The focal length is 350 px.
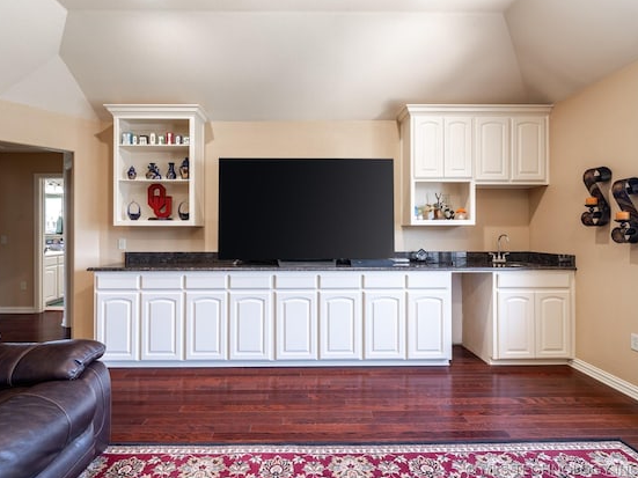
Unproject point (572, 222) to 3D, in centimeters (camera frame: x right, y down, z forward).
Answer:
(238, -15, 337)

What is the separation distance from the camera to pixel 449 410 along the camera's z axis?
251 centimetres

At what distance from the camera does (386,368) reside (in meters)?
3.29

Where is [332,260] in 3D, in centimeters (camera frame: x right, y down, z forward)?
(13, 22, 354)

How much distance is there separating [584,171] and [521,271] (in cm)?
104

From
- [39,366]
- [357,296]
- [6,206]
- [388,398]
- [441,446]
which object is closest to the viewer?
[39,366]

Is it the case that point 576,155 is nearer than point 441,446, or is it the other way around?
point 441,446

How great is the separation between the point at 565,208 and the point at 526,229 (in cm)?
57

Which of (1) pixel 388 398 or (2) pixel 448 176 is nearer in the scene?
(1) pixel 388 398

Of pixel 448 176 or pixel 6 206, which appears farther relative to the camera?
pixel 6 206

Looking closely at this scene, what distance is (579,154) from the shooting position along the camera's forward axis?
10.8ft

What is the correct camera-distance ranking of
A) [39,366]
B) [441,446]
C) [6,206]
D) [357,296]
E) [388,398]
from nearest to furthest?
[39,366], [441,446], [388,398], [357,296], [6,206]

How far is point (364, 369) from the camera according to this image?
10.7 ft

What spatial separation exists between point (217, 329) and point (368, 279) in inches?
58.1

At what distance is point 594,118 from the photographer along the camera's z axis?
10.2 ft

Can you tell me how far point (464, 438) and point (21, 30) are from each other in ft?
14.8

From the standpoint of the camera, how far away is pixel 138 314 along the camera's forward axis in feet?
10.4

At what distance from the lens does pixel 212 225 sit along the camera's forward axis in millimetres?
3849

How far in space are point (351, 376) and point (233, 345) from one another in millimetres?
1104

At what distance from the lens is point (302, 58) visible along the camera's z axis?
3.29m

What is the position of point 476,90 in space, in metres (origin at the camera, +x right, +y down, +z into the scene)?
(1.61, -1.53, 3.64)

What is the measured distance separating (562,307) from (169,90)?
4.37 metres

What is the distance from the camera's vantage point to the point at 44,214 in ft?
17.5
